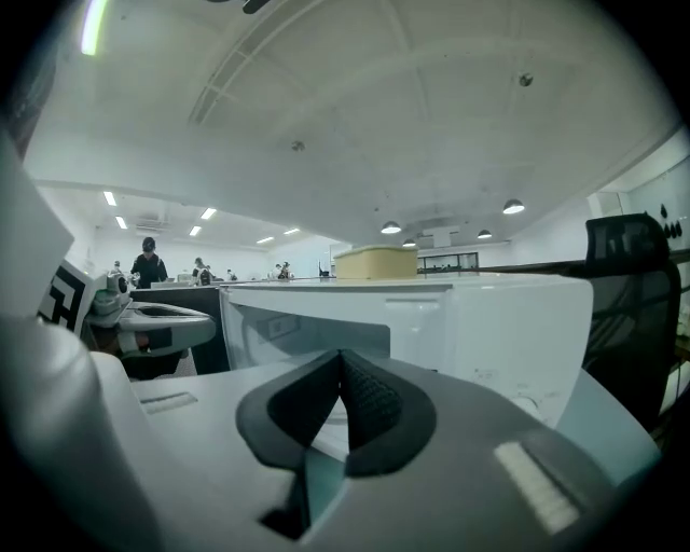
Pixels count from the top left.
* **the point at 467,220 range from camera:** 4.50 meters
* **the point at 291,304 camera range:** 0.16 meters
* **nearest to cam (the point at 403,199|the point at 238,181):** the point at 238,181
